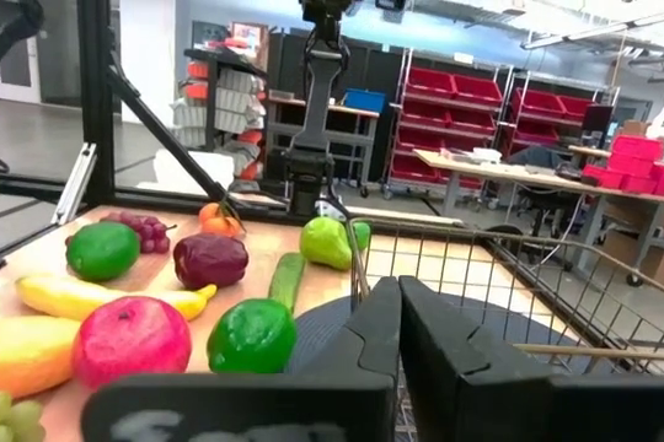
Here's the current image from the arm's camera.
Before approaching the fruit seen at (132, 341), how far must I move horizontally and vertically to be lined up? Use metres. No need to be exact.
=> left by 0.17 m, down by 0.12 m
Moving forward 0.07 m along where it's aimed, does the hand stay short of the fruit seen at (132, 341)? (yes/no)
=> yes
